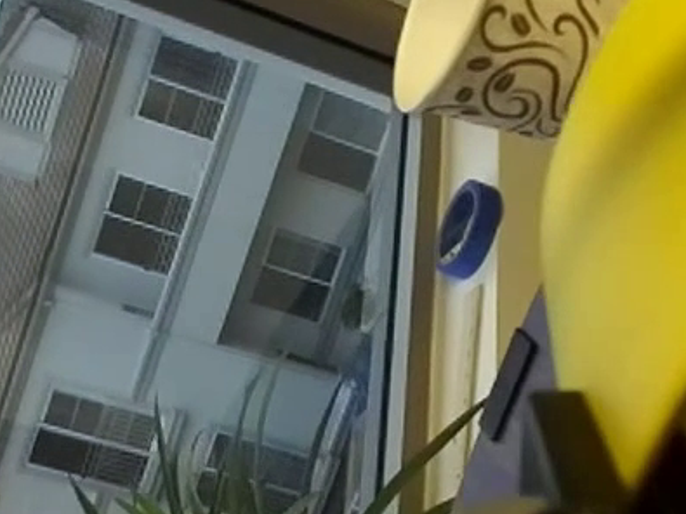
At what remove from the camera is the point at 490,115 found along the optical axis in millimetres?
448

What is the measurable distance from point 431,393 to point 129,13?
59.7cm

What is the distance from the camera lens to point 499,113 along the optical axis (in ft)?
1.471

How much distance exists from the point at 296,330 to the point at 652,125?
1.297 meters

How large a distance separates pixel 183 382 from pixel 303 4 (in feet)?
1.546

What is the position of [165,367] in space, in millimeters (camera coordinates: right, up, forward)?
(-191, -120, 1370)

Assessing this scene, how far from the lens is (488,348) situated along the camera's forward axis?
114.0 cm

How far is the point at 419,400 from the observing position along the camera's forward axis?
47.88 inches

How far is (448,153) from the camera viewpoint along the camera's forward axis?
1.412m

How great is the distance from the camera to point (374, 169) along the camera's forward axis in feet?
5.159

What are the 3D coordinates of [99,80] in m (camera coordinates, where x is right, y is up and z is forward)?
(-0.276, 0.198, 1.470)

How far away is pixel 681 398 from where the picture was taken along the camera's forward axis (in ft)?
0.445

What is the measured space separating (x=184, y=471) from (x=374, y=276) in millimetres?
316

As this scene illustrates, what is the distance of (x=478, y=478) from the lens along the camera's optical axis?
1.896 ft

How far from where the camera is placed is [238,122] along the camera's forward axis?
59.93 inches

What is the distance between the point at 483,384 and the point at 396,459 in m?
0.119

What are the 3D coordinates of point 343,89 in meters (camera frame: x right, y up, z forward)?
(0.000, 0.203, 1.579)
